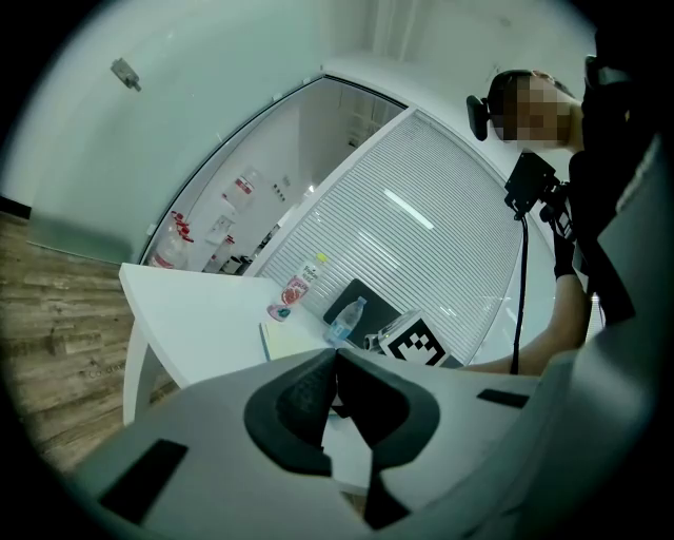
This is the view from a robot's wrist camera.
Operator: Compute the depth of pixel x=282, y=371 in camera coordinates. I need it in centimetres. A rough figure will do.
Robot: The camera is 6 cm from pixel x=282, y=371.
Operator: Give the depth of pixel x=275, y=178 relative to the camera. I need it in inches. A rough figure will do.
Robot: It's roughly 78 in from the lens.
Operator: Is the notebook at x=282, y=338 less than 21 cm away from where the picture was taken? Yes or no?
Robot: no
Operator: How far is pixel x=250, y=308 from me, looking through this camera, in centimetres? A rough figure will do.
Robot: Maybe 35 cm.
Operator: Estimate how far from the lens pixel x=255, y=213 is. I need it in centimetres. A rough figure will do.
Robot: About 206 cm from the camera.
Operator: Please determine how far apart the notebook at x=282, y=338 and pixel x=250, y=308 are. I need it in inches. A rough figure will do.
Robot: That's roughly 4 in.
